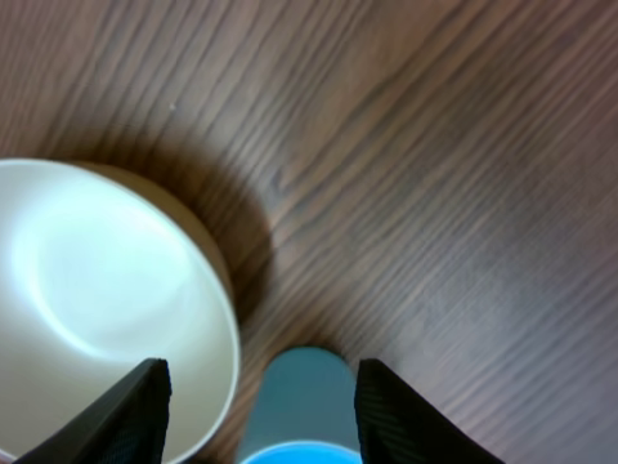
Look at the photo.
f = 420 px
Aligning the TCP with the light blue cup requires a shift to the right.
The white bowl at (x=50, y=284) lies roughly 204 millimetres from the fingertips.
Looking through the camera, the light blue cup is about 175 millimetres away.
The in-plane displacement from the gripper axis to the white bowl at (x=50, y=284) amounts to 127 millimetres to the left and 65 millimetres down.
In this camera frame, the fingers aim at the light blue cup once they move down.
